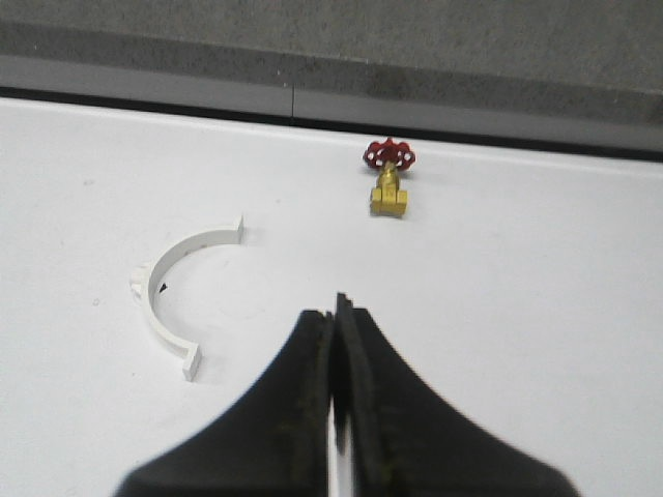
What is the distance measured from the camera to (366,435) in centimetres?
7.3

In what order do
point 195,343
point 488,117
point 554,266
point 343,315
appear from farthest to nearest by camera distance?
point 488,117 → point 554,266 → point 195,343 → point 343,315

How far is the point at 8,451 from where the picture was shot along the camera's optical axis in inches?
13.21

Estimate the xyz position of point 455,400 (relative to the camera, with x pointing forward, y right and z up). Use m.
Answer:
(0.381, 0.092, -0.131)

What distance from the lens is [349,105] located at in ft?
1.808

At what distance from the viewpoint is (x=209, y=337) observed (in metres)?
0.401

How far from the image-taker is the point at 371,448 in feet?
0.228

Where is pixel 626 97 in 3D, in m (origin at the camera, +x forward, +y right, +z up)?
(0.510, 0.292, 0.127)

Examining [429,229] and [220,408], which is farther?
[429,229]

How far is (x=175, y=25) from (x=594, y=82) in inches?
16.61

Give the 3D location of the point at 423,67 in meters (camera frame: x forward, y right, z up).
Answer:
(0.503, 0.089, 0.156)

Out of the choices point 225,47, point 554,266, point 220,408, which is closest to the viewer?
point 220,408

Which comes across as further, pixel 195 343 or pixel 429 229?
pixel 429 229

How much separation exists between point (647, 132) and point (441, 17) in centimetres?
25.5

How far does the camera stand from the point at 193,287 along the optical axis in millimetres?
430

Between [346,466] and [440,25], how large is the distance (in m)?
0.553

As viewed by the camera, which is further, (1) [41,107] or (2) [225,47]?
(1) [41,107]

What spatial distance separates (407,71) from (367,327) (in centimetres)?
43.7

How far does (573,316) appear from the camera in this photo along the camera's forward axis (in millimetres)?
436

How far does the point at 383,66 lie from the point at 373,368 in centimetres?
45.5

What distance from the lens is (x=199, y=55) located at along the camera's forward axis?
0.513 meters

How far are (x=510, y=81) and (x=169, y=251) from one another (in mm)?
362

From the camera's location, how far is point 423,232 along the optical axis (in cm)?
48.7
